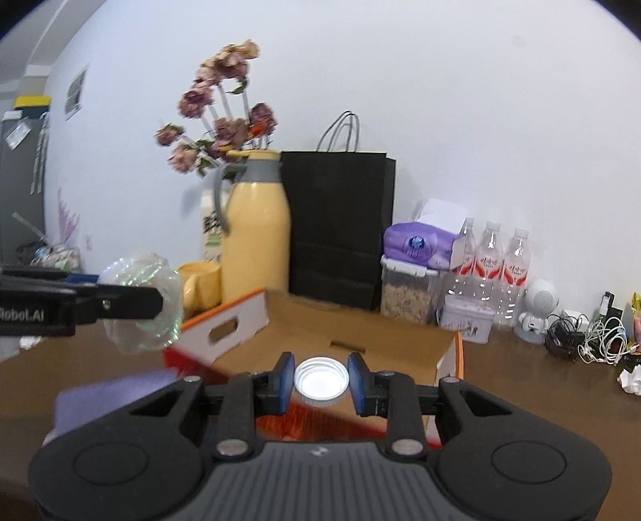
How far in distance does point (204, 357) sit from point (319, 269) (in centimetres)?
33.2

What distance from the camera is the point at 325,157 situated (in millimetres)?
575

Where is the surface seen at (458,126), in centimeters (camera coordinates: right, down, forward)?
(29.7, -35.4, 52.9)

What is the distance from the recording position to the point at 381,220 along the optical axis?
552mm

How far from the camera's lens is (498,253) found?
1.766ft

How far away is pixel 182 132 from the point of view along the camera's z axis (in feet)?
2.11

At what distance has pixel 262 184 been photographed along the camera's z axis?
0.52m

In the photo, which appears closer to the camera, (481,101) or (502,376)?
(502,376)

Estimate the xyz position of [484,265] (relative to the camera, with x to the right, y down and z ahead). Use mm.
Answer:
(335, -48, 548)

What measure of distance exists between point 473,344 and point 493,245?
0.22 metres

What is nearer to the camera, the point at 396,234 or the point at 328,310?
the point at 328,310

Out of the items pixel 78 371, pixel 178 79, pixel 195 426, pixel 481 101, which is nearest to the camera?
pixel 195 426

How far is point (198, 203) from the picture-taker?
2.892ft

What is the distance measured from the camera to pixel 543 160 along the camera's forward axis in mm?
467

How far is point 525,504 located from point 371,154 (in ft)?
1.88

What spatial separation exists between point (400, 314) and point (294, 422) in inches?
14.33

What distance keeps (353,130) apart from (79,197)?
1.66 metres

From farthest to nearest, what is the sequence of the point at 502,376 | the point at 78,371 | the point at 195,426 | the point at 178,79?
the point at 178,79, the point at 502,376, the point at 78,371, the point at 195,426

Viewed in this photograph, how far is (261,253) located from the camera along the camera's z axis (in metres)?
0.54

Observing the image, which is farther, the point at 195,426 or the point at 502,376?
the point at 502,376

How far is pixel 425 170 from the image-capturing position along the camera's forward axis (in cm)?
59.0

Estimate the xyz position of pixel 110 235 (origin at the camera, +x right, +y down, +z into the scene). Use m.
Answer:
(-1.028, -0.261, 1.171)

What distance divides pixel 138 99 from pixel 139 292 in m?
1.32
